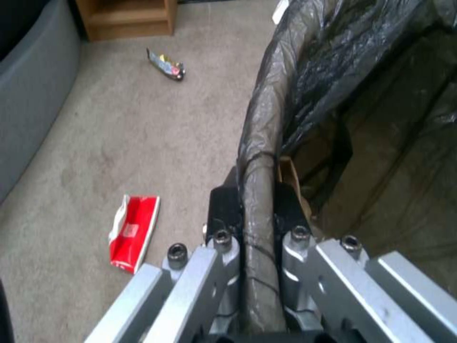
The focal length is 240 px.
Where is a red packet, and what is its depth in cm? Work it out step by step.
Position in the image: (135, 217)
Edges: (113, 224), (150, 236)
Size in the image = √((150 - 113)² + (236 - 224)²) = 39 px
Actual size ≈ 8.4 cm
Depth = focal length × actual size / size in the image = 240 × 8.4 / 39 = 51.7 cm
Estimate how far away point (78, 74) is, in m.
0.909
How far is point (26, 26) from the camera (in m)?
0.694
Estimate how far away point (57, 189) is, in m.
0.629
